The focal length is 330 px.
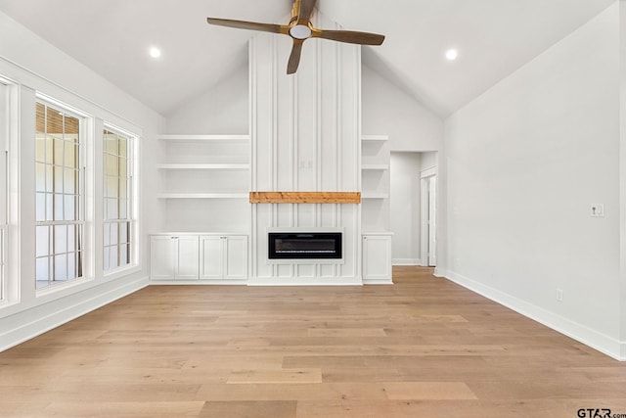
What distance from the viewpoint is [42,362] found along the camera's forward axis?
2484mm

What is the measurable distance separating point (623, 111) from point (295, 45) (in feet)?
9.48

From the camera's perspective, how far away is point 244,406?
1.94 m

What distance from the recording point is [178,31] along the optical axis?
4109 millimetres

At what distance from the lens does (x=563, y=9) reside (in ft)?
9.46

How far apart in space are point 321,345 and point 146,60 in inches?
160

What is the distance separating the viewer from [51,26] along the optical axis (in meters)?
3.08

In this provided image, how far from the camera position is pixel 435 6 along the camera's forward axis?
367 centimetres

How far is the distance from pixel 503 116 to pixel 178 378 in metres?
4.46

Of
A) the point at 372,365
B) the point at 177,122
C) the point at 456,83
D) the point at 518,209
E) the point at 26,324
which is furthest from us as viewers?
the point at 177,122

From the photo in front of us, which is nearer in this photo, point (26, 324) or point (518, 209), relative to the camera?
point (26, 324)

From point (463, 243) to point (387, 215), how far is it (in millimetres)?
1279

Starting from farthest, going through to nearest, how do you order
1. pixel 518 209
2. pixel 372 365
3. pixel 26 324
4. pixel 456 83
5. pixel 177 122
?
pixel 177 122 → pixel 456 83 → pixel 518 209 → pixel 26 324 → pixel 372 365

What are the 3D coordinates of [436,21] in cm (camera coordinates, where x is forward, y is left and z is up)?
(384, -145, 220)

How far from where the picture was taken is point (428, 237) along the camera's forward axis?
700cm

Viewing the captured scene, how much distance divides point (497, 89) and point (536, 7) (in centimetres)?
132

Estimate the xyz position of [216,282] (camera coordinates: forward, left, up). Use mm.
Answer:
(5203, 1531, -1166)

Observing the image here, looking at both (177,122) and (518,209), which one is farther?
(177,122)

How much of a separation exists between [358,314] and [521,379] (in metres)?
1.69

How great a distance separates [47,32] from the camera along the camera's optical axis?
3.11 meters

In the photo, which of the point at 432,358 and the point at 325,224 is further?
the point at 325,224

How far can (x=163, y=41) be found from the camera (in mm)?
4113

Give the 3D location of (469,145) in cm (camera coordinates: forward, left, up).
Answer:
(504, -240, 98)
